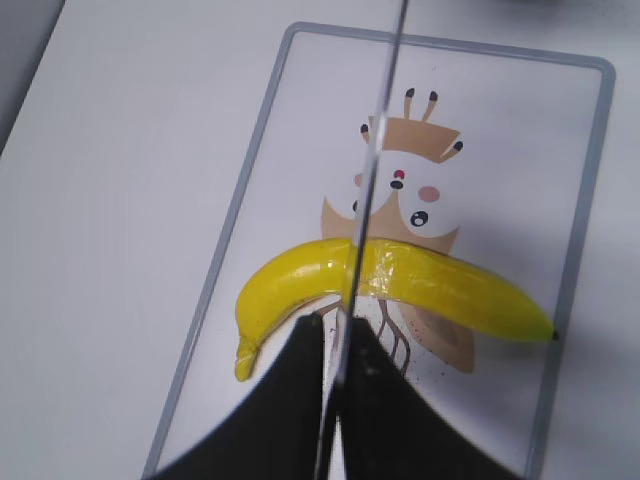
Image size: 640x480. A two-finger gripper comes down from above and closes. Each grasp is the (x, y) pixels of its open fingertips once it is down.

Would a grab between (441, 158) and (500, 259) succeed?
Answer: No

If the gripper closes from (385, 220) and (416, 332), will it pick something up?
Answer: Yes

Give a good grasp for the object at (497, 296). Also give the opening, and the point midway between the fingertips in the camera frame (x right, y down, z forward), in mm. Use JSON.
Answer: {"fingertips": [[359, 218], [377, 323]], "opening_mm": 65, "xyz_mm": [28, 27, 300]}

